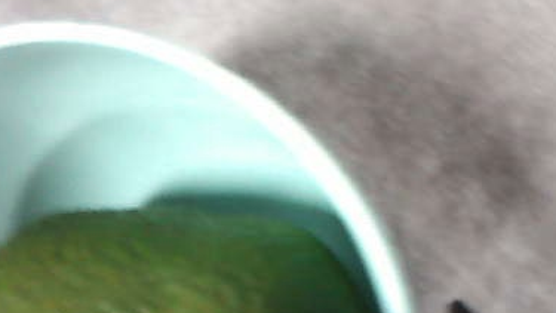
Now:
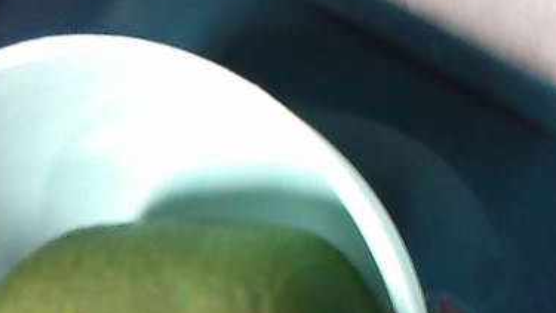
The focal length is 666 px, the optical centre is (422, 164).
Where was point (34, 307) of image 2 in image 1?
moved
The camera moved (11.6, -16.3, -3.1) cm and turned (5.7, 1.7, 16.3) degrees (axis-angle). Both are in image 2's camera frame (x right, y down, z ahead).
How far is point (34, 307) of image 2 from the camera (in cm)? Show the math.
In image 1: it moved, so can't triangulate
Depth by eye: about 12.1 cm
